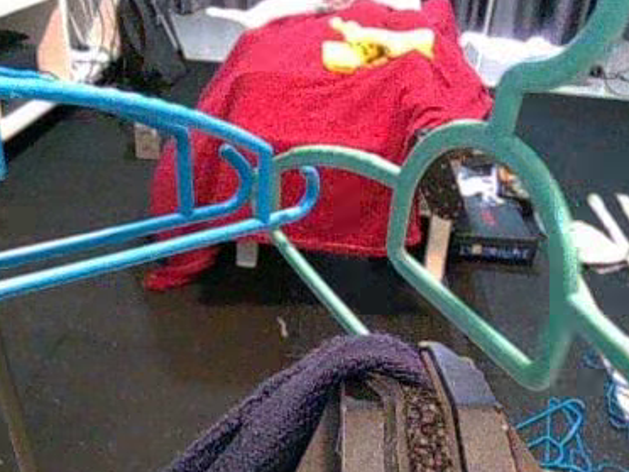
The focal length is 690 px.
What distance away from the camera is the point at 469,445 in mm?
80

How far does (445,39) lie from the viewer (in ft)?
5.224

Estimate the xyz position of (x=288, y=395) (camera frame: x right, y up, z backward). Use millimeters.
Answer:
(-4, -23, -99)

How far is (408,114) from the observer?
1312 millimetres

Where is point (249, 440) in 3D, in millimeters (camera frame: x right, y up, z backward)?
(-10, -30, -100)

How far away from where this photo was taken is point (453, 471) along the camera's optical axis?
0.077 metres

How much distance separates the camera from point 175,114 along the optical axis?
22.2 cm

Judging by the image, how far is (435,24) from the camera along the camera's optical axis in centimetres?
163.6

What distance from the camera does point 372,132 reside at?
1.323m

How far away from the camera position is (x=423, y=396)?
9.0 cm

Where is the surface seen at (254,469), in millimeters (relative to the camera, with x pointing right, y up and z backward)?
(-9, -34, -97)

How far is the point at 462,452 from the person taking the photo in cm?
7.9
